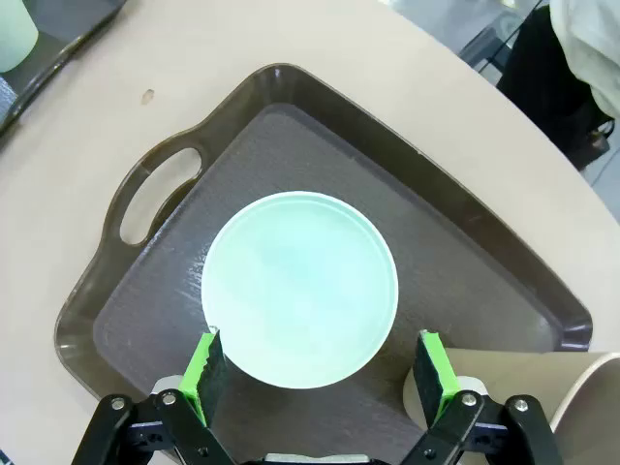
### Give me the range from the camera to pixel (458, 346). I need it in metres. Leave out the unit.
0.253

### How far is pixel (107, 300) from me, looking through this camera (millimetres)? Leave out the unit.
222

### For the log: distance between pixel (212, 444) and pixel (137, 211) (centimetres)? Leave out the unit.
20.2

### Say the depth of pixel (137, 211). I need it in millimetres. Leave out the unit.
232

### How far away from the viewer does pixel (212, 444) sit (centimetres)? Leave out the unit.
7.4

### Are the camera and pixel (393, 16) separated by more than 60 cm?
No

